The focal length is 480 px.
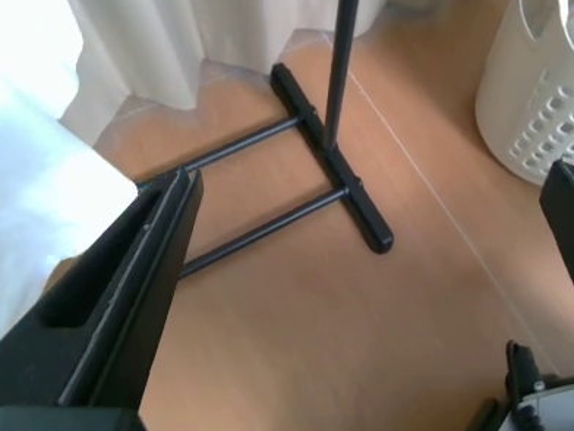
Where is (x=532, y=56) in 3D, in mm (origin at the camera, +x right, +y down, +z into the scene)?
(328, -213, 603)

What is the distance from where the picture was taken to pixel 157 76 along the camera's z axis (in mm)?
768

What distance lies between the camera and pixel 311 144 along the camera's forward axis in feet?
2.839

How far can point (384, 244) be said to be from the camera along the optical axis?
0.772m

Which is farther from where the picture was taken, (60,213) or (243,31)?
(243,31)

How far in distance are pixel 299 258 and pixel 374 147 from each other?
25.0 cm

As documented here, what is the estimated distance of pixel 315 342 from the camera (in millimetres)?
747

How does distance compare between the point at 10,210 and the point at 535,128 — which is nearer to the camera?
the point at 10,210

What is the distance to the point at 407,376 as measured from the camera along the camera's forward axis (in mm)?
721

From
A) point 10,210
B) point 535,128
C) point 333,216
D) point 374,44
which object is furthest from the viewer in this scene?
point 374,44

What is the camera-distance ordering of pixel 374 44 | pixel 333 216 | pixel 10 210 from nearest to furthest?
1. pixel 10 210
2. pixel 333 216
3. pixel 374 44

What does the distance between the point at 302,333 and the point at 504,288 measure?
1.119 ft

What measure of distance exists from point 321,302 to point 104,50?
0.498 m

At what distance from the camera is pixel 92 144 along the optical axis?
2.814ft

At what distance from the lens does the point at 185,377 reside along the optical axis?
739mm

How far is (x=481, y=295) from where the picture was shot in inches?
30.00

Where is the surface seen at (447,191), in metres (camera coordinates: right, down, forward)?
(0.287, -0.043, 0.832)

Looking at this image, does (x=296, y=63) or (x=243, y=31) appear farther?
(x=296, y=63)

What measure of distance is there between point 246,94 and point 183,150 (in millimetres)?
161

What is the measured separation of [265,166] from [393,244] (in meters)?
0.262

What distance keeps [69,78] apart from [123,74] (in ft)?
0.819

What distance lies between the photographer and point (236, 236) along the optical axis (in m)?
0.811

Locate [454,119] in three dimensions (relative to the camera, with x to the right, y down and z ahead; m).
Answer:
(0.322, -0.184, 0.886)
